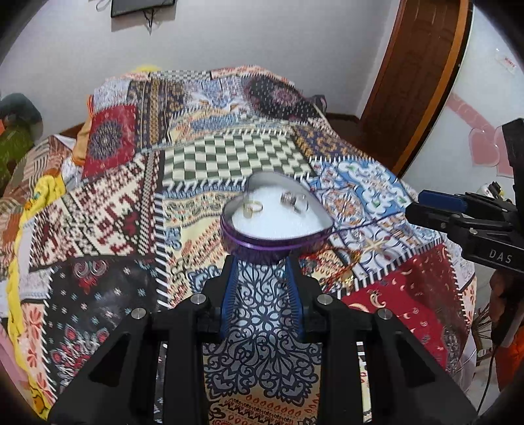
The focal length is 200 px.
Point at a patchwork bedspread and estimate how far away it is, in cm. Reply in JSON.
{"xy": [108, 209], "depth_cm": 18.5}
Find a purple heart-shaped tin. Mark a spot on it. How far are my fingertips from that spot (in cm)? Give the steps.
Where the fingertips would meet: at (262, 263), depth ≈ 13.1 cm
Purple heart-shaped tin: at (258, 245), depth ≈ 15.6 cm
Forward = object depth − fingertip depth = 15.6 − 13.1 = 2.5 cm
Right of the fingertips ≈ -0.3 cm
Down from the fingertips ≈ -0.7 cm
Distance = √(forward² + right² + down²) = √(2.5² + (-0.3)² + (-0.7)²) = 2.6 cm
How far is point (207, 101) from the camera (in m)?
0.499
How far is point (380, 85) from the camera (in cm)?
147.8
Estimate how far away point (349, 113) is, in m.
1.919
